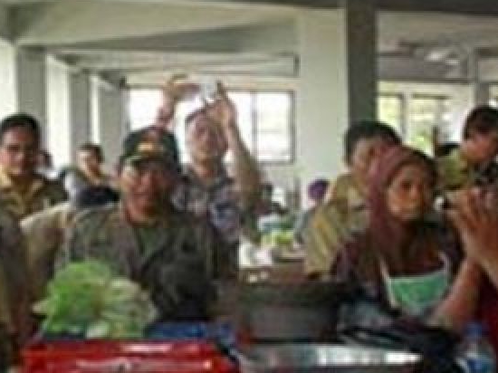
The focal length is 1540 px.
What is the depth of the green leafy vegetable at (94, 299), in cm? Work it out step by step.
Edge pixels: (33, 309), (157, 312)
Real size ≈ 29.0 cm
Apparent size = √((157 - 33)² + (312 - 309)²) = 124 px
Depth = focal length × real size / apparent size = 1540 × 29.0 / 124 = 360.2 cm
